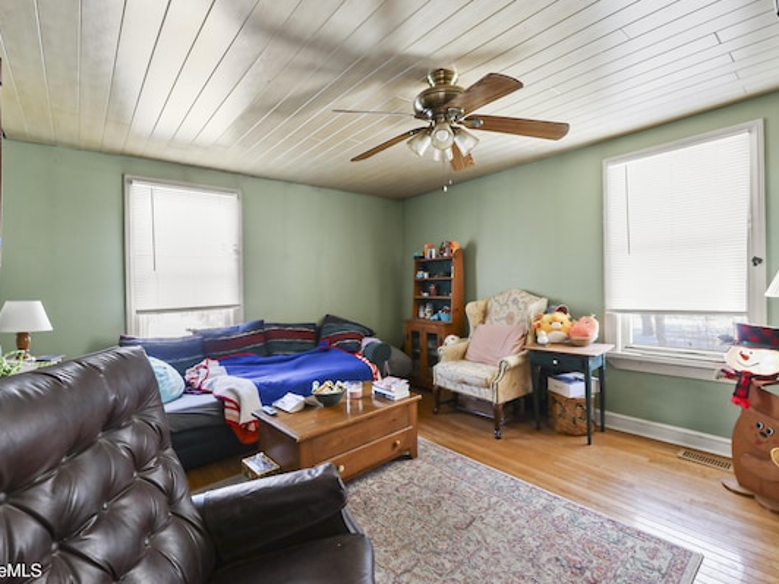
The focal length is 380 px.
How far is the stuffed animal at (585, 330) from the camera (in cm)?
316.6
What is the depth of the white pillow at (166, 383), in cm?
280.6
